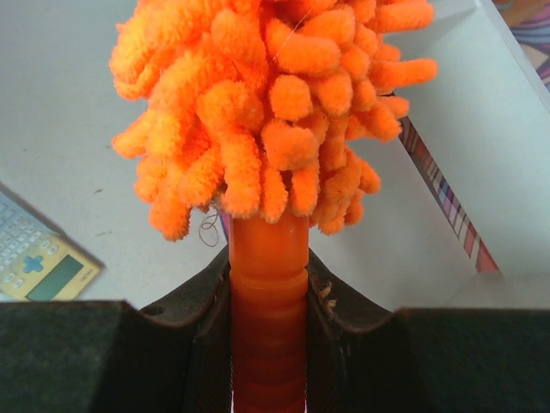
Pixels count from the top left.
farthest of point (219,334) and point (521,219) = Point (521,219)
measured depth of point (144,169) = 0.09 meters
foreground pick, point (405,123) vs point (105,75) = Point (405,123)
